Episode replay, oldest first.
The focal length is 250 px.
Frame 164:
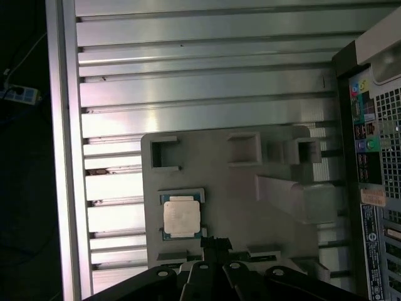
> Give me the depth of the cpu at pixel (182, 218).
29.5 cm
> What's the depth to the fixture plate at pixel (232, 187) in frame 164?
31.3 cm
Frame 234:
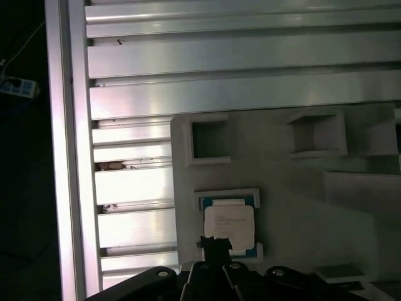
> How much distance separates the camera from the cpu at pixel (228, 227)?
21.3 cm
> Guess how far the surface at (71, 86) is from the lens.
23.4 cm
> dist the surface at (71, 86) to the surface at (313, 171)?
24.3 cm
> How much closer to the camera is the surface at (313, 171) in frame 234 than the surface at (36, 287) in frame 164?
86.5 cm
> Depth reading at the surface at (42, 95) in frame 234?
103.0 cm
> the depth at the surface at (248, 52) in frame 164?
32.7 cm
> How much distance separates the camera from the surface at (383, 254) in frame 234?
23.4 cm
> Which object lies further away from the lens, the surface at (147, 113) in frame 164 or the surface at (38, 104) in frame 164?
the surface at (38, 104) in frame 164
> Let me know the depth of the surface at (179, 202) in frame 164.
29.6 cm
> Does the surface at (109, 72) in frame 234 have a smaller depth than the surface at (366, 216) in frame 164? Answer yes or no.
yes
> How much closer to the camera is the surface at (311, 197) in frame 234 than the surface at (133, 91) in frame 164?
8.7 cm
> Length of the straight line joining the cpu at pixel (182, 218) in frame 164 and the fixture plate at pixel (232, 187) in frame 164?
7.3 cm
